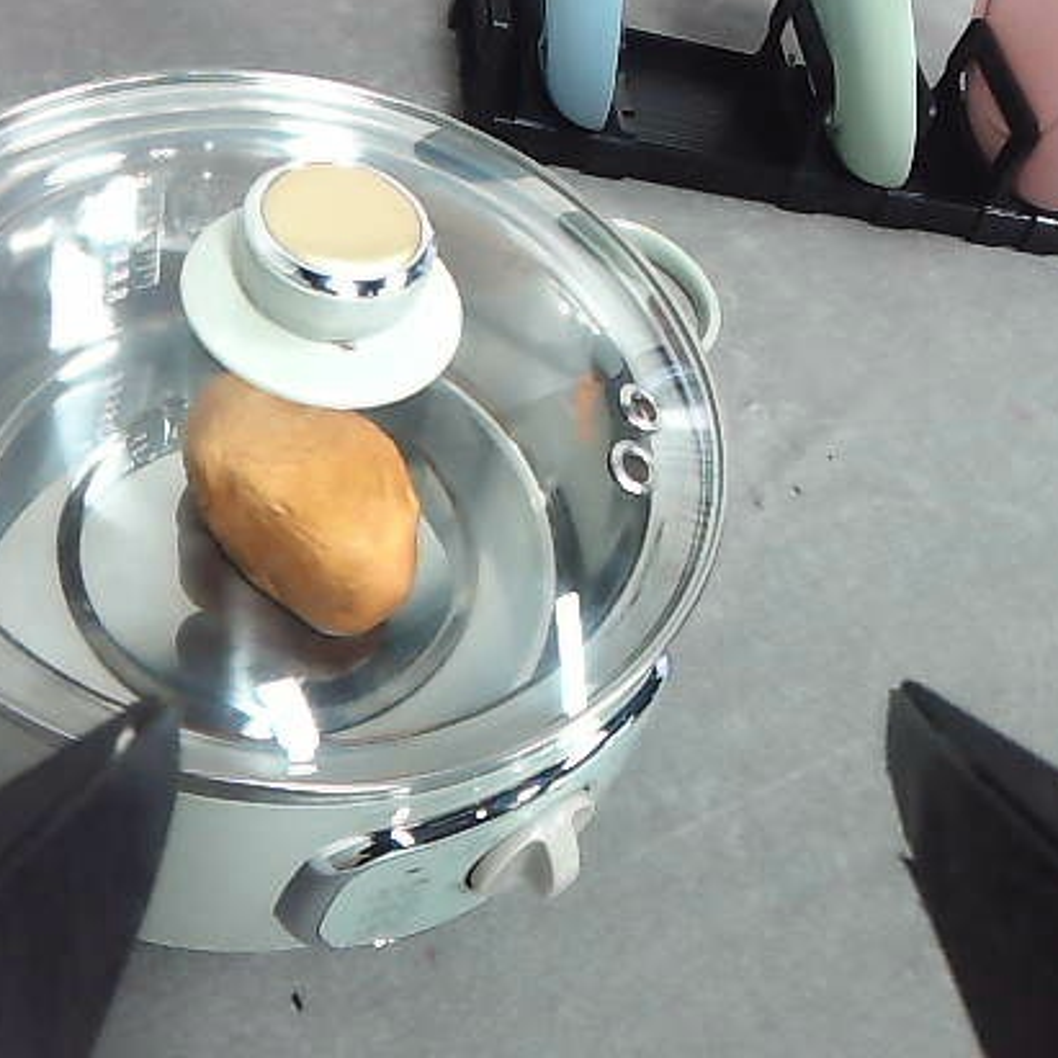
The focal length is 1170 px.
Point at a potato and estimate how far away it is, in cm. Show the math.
Location: (302, 490)
Edge pixels: (189, 478), (416, 545)
Size in pixels = √((416 − 189)² + (545 − 478)²) = 237 px
True size ≈ 7.2 cm
Distance = focal length × true size / size in pixels = 1170 × 7.2 / 237 = 35.5 cm
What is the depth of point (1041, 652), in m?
0.525
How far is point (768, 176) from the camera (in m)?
0.656
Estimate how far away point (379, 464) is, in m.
0.350
